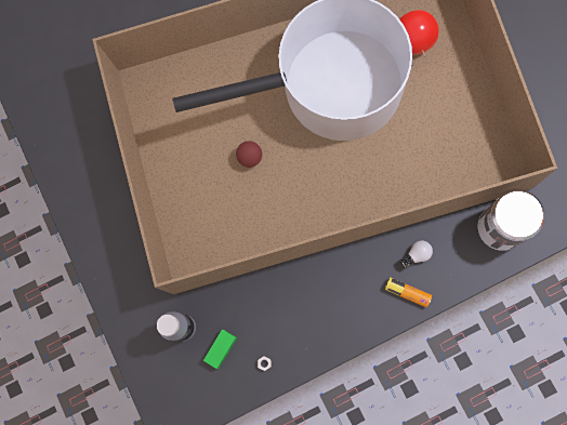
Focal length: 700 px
Query: Checking: how far is the can at [511, 220] from my camera right now?
Result: Around 99.3 cm
Query: Distance of the ball at [249, 154] from camera < 72 cm? Answer yes or no.
Result: No
Query: Where along the depth axis is the battery at [408, 292], counting from the camera?
Result: Around 107.1 cm
Query: distance from camera to the bulb at [418, 253]?
Result: Around 107.3 cm
Query: How far back from the lens is the spot at [478, 138]?
Result: Around 113.0 cm
